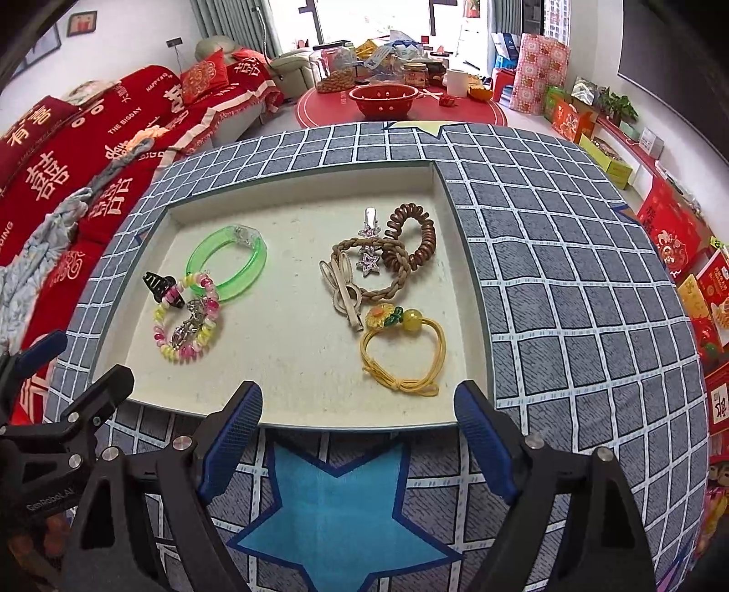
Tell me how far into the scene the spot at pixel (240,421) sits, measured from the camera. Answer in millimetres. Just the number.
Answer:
86
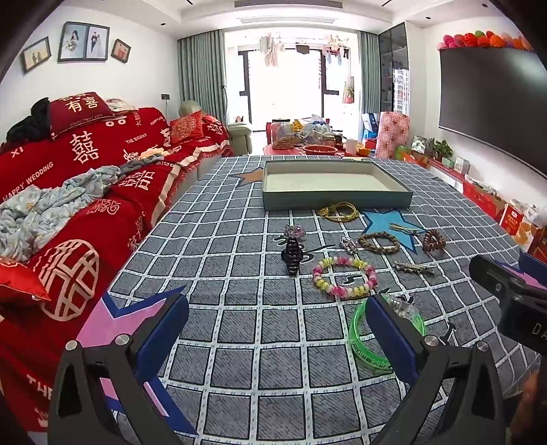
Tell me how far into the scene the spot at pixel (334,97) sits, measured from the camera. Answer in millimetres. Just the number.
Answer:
3988
